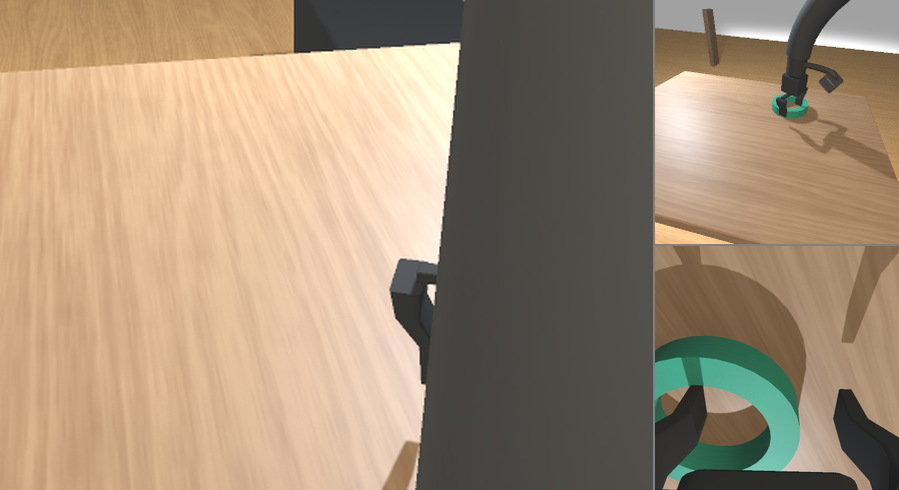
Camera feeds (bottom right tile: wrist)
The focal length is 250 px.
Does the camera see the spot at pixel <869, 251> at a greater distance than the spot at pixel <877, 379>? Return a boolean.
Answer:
False
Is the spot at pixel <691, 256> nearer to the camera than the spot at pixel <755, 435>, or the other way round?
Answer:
Closer: the spot at pixel <691, 256>
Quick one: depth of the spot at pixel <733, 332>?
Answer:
Roughly 14.2 centimetres from the viewpoint.
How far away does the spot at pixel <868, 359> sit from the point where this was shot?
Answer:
Maybe 15.1 centimetres.
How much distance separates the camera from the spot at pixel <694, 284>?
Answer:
It's roughly 12.8 centimetres from the lens.
